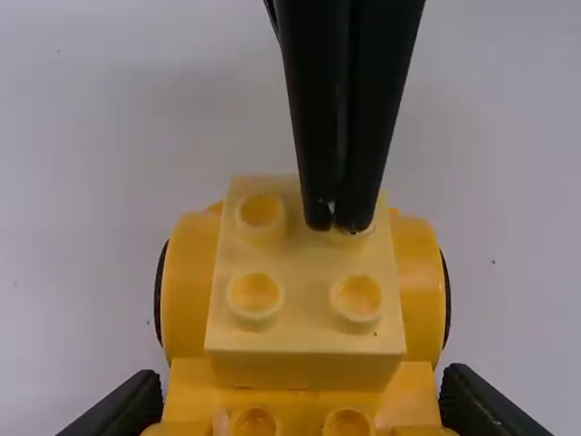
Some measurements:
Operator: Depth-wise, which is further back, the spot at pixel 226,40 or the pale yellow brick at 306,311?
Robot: the spot at pixel 226,40
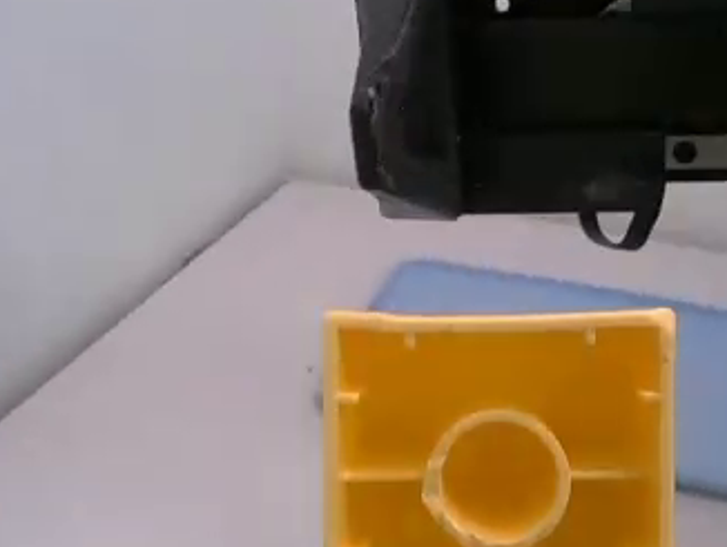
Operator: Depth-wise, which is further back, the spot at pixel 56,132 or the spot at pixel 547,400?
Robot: the spot at pixel 56,132
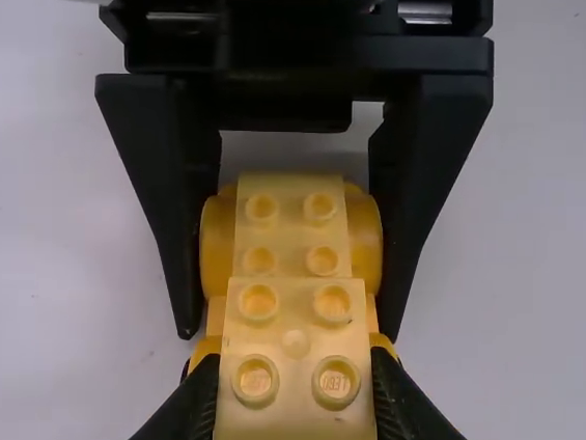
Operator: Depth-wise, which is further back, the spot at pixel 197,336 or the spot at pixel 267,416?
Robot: the spot at pixel 197,336
